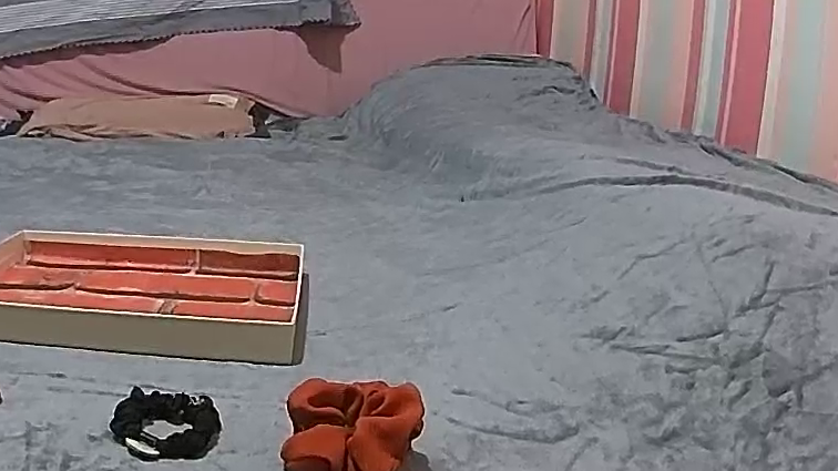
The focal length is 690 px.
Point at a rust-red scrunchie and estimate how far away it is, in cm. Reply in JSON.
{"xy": [351, 440], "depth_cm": 36.2}
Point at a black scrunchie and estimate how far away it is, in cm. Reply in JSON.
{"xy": [197, 420], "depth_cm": 43.0}
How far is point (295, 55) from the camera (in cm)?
207.6
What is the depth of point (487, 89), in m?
1.802
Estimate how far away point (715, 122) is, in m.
1.333
